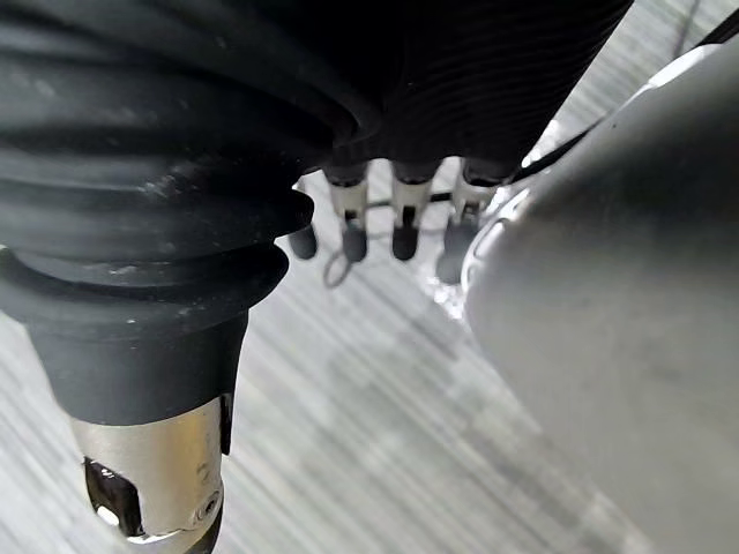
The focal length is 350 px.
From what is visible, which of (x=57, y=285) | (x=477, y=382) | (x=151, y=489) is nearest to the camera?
(x=57, y=285)

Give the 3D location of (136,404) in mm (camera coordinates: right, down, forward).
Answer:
(-38, 20, 60)

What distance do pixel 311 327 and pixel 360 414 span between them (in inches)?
6.78

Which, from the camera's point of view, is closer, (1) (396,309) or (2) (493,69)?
(2) (493,69)

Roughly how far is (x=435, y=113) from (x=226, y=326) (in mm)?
66

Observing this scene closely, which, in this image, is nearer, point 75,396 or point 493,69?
point 75,396

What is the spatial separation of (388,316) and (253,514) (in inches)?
18.11

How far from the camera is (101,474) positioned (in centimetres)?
6.1

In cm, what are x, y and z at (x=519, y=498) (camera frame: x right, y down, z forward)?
(25.6, 33.3, 56.0)

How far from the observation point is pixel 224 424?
0.077 metres

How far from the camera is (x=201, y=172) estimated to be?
4.4cm

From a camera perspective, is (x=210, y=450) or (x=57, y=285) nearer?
(x=57, y=285)

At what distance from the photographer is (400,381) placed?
1.884ft

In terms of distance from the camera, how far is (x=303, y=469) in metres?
0.626

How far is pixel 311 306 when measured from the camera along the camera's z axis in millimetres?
587

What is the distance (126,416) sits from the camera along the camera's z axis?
0.196 ft

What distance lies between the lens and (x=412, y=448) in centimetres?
58.3

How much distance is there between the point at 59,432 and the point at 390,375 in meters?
0.706

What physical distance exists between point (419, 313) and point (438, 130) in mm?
480

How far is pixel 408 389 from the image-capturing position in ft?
1.882

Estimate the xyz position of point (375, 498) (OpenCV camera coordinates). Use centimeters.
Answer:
(2.8, 36.1, 60.7)

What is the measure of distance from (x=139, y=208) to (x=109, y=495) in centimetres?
5.5

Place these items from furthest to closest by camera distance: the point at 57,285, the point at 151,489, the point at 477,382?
the point at 477,382, the point at 151,489, the point at 57,285
